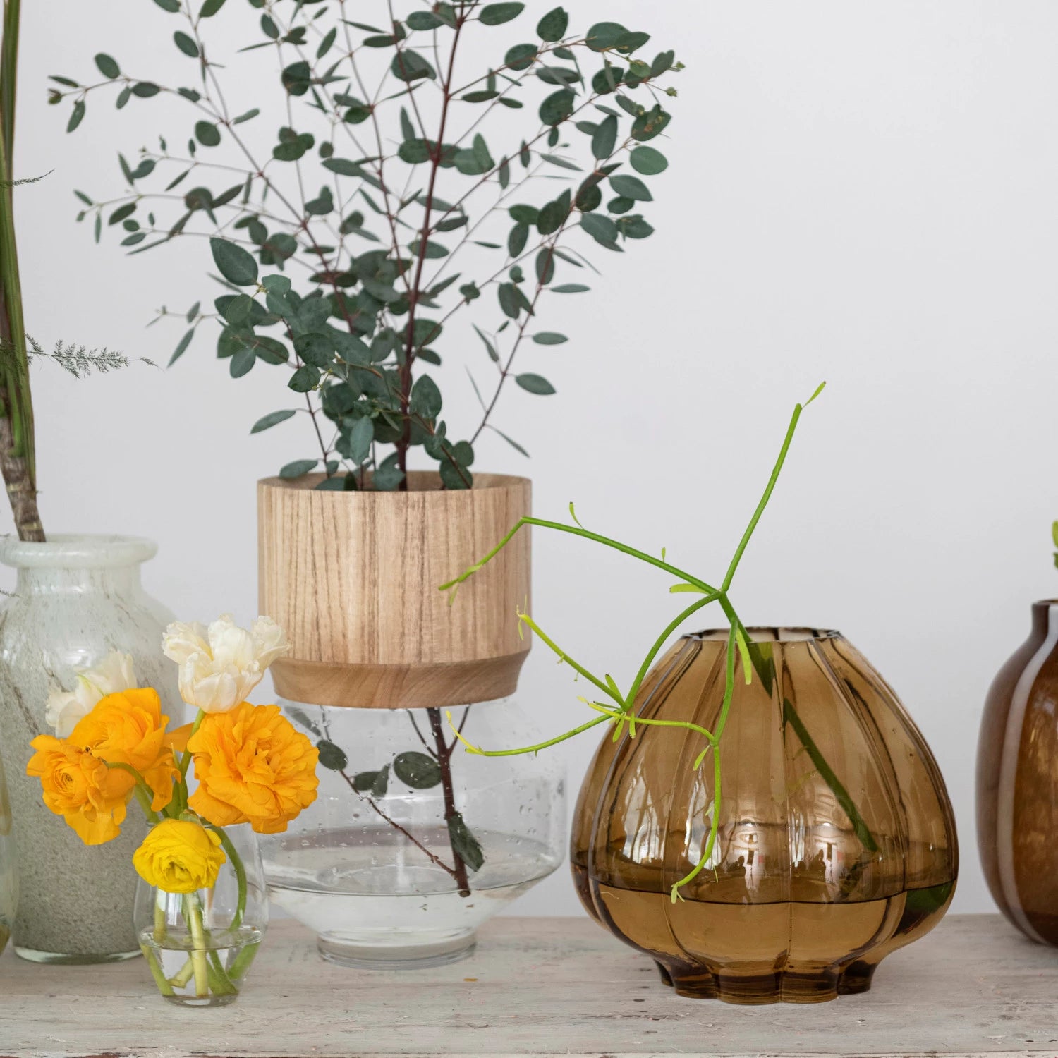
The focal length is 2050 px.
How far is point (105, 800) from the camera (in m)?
1.036
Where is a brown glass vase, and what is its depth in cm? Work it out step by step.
Location: (780, 822)
Endpoints: (580, 895), (932, 759)
Apparent size = sqrt((932 - 580)^2 + (895 - 759)^2) = 377 px
Actual size: about 18.8 cm
Depth = focal length * actual size / apparent size = 2050 * 18.8 / 377 = 102.2 cm
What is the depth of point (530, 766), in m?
1.138
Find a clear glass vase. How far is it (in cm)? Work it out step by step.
Location: (416, 831)
Endpoints: (289, 912), (551, 755)
Apparent size = sqrt((551 - 289)^2 + (912 - 755)^2) = 305 px
Actual size: about 16.6 cm
Depth = focal length * actual size / apparent size = 2050 * 16.6 / 305 = 111.6 cm
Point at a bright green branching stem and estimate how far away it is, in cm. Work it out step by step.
Location: (732, 649)
Endpoints: (571, 506), (867, 848)
Apparent size = sqrt((867 - 571)^2 + (848 - 506)^2) = 452 px
Actual size: about 22.8 cm
Depth = focal length * actual size / apparent size = 2050 * 22.8 / 452 = 103.4 cm
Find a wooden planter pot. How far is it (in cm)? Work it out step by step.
Location: (393, 590)
Endpoints: (259, 578), (528, 603)
Apparent size = sqrt((528 - 259)^2 + (603 - 578)^2) = 270 px
Actual size: about 14.3 cm
Depth = focal length * actual size / apparent size = 2050 * 14.3 / 270 = 108.6 cm
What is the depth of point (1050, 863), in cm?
110.8
